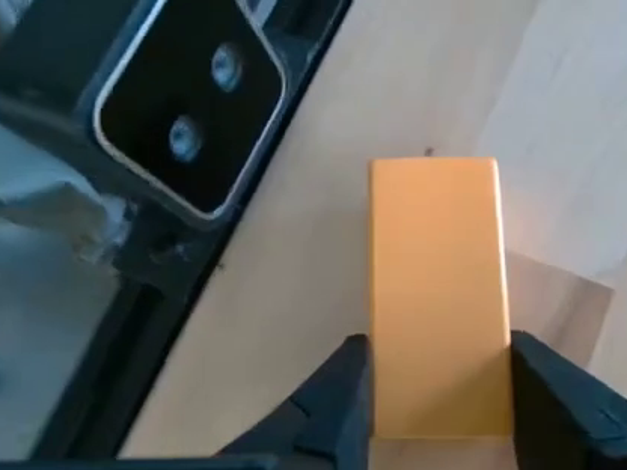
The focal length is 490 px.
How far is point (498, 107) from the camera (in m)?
0.13
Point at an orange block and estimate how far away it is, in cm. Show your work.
Location: (440, 300)
Opposite edges: (437, 158), (443, 438)
Apparent size = √((443 − 437)² + (438 − 158)²) = 280 px
Actual size ≈ 5.7 cm
Depth = focal length × actual size ÷ apparent size = 490 × 5.7 ÷ 280 = 10.0 cm
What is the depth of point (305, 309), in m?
0.12
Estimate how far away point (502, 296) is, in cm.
9.7
